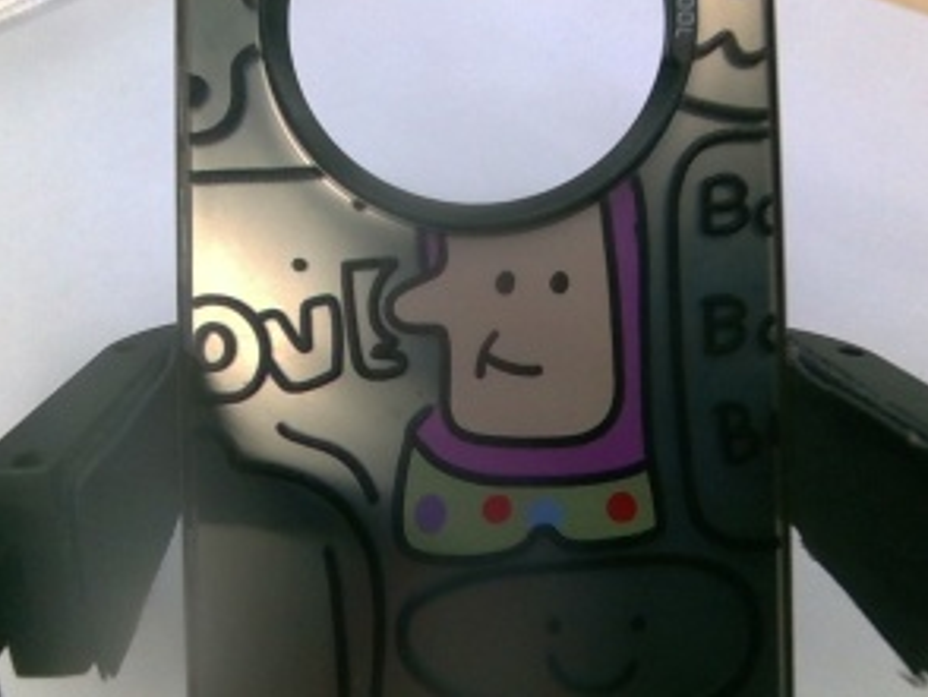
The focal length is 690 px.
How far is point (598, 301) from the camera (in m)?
0.076
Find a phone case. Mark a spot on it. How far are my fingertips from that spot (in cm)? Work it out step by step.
Where the fingertips would meet: at (467, 358), depth ≈ 11.2 cm
Phone case: at (484, 521), depth ≈ 7.6 cm
Forward = object depth - fingertip depth = 7.6 - 11.2 = -3.6 cm
Right of the fingertips ≈ -0.1 cm
Down from the fingertips ≈ 1.6 cm
Distance = √(forward² + right² + down²) = √((-3.6)² + (-0.1)² + 1.6²) = 3.9 cm
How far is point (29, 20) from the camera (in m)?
0.309
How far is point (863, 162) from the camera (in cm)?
21.8
